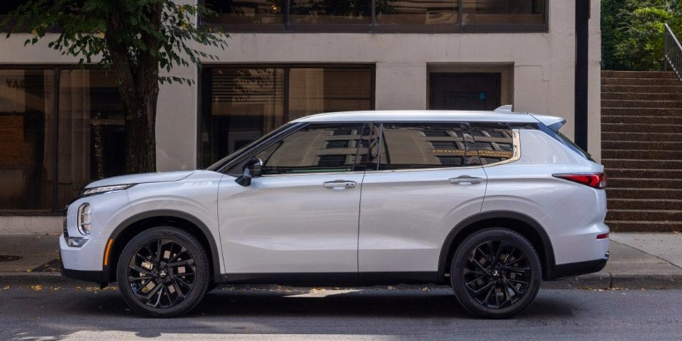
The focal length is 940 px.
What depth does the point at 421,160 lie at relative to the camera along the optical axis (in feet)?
27.2

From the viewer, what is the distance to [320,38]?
1459 cm

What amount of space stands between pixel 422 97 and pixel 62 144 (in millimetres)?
5730

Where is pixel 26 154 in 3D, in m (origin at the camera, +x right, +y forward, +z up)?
(-4.96, 14.81, 0.25)

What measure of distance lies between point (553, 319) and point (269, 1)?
26.5 ft

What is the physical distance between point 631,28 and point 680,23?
2.84 meters

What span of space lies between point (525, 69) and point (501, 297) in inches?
278

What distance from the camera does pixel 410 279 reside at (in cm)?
816

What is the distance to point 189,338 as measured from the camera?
293 inches

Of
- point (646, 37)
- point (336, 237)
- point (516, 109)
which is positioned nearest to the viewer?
point (336, 237)

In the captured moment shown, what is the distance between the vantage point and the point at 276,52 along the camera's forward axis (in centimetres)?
1460

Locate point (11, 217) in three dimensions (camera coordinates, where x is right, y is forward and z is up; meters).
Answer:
(-5.14, 14.65, -0.73)

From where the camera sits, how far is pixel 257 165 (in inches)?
319

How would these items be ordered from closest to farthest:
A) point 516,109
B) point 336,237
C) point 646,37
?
point 336,237
point 516,109
point 646,37

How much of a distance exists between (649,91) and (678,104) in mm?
944

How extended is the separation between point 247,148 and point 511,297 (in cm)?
268

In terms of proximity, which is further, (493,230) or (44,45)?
(44,45)

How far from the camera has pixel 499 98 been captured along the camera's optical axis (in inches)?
595

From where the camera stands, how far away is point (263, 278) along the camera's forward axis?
322 inches

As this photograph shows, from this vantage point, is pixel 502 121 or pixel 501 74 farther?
pixel 501 74

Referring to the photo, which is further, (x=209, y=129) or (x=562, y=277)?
(x=209, y=129)

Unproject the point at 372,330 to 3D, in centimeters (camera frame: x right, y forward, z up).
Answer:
(26, 788, -134)

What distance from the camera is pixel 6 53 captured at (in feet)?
48.0
